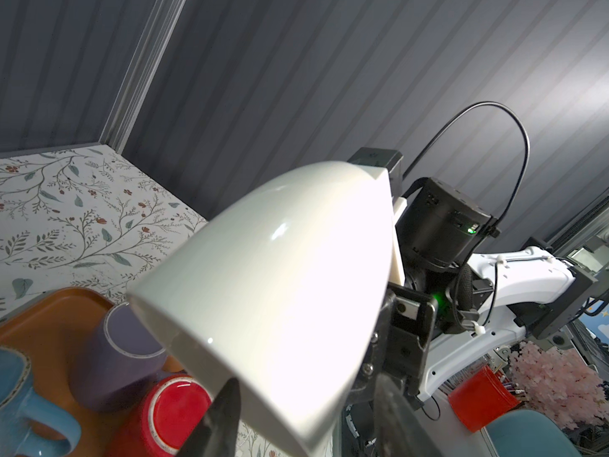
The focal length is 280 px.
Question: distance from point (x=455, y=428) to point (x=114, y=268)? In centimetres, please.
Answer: 87.8 cm.

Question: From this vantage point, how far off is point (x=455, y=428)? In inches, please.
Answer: 29.2 in.

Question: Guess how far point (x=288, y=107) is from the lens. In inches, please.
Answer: 25.7 in.

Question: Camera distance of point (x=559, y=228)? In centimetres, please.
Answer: 67.7 cm.

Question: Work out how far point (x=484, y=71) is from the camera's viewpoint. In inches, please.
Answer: 23.1 in.

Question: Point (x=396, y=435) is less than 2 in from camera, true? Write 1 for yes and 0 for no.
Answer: 0

